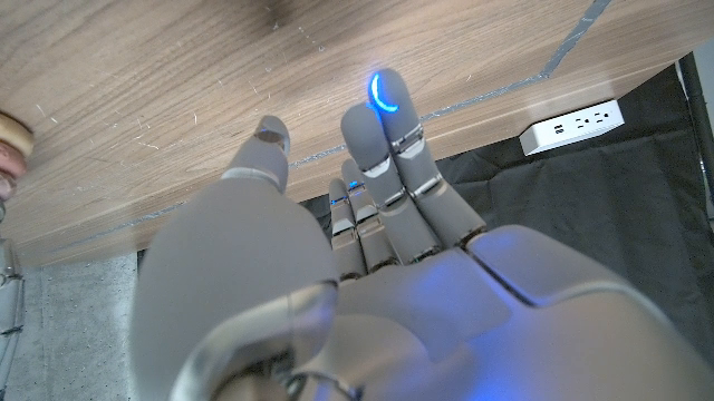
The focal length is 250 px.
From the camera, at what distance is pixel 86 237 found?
53.5 cm

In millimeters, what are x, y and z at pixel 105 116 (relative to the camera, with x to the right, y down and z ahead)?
(-202, -69, 203)

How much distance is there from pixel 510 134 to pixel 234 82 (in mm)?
540

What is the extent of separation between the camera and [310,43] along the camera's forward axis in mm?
181

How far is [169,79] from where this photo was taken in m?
0.182

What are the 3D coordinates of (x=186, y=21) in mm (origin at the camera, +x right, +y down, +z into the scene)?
(-97, -100, 145)

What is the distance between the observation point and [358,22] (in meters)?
0.172

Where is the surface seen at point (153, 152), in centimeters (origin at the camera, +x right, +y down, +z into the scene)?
(-21.7, -5.6, 27.1)

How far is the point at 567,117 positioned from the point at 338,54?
1.625ft

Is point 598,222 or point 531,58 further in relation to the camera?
point 598,222

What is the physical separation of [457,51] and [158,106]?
26.4cm

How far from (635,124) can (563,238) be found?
0.854 feet

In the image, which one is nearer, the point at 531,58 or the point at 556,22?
the point at 556,22

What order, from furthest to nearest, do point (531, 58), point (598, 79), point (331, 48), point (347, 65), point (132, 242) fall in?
point (132, 242)
point (598, 79)
point (531, 58)
point (347, 65)
point (331, 48)

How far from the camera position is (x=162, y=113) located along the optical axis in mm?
214

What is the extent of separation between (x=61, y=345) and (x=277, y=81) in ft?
3.428

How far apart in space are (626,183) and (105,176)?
0.901 m

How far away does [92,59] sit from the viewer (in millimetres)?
153

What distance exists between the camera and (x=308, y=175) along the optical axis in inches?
19.12

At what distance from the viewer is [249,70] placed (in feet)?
0.629

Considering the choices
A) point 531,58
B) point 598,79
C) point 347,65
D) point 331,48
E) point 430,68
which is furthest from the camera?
point 598,79

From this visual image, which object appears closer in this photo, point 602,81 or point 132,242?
point 602,81

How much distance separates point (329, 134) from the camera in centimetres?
33.3
